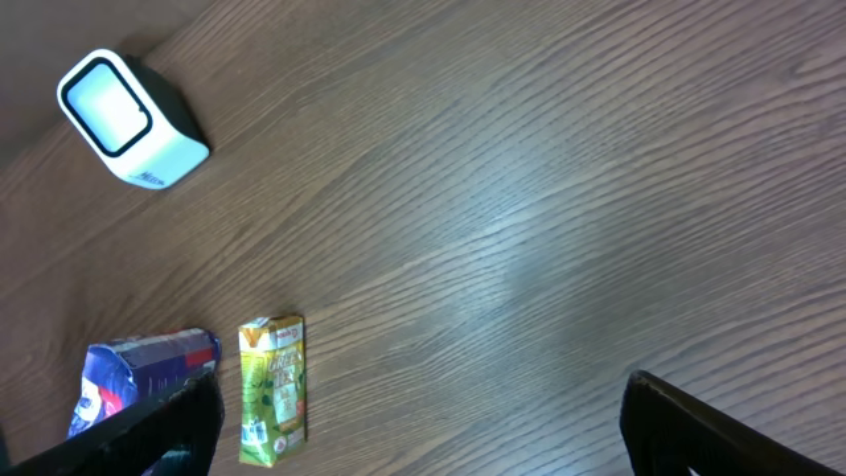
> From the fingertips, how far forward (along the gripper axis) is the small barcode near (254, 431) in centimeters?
20.7cm
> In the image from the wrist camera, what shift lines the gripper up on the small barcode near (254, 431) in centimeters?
15.2cm left / 25.4cm down
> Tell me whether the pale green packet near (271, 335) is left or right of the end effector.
left
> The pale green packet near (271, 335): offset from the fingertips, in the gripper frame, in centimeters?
14.0cm left / 18.0cm down / 25.4cm forward
